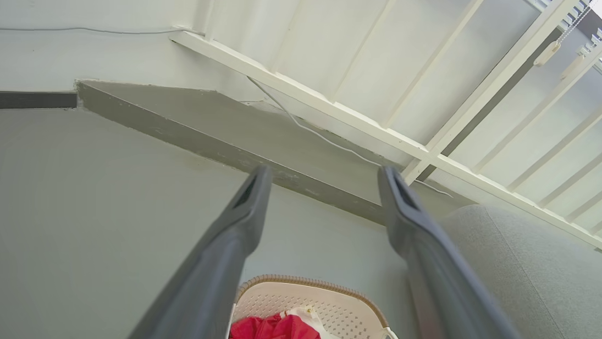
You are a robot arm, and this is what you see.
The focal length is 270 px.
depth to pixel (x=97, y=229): 51.5 centimeters
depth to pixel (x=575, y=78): 69.4 centimeters
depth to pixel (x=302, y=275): 63.5 centimeters
